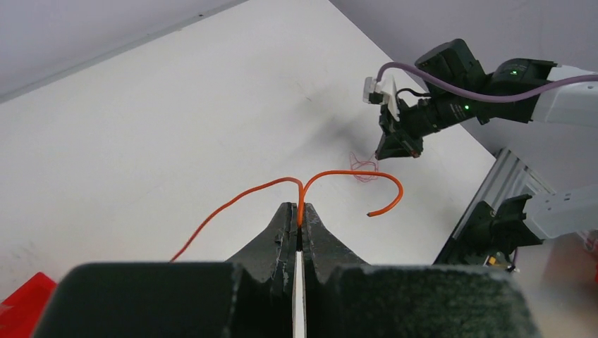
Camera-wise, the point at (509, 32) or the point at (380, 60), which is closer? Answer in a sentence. The point at (509, 32) and the point at (380, 60) differ in depth, and the closer of them is the point at (509, 32).
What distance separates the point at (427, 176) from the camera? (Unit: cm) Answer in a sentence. The photo places the point at (427, 176) at a depth of 67.0 cm.
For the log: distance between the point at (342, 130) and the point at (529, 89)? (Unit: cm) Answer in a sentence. The actual distance between the point at (342, 130) and the point at (529, 89) is close to 34.1 cm.
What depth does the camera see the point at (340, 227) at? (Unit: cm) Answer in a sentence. The depth of the point at (340, 227) is 56.1 cm.
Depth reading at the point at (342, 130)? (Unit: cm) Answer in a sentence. Looking through the camera, the point at (342, 130) is about 64.9 cm away.
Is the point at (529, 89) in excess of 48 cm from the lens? no
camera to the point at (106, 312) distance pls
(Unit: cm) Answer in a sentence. As far as I can tell, the point at (106, 312) is 3.0 cm from the camera.
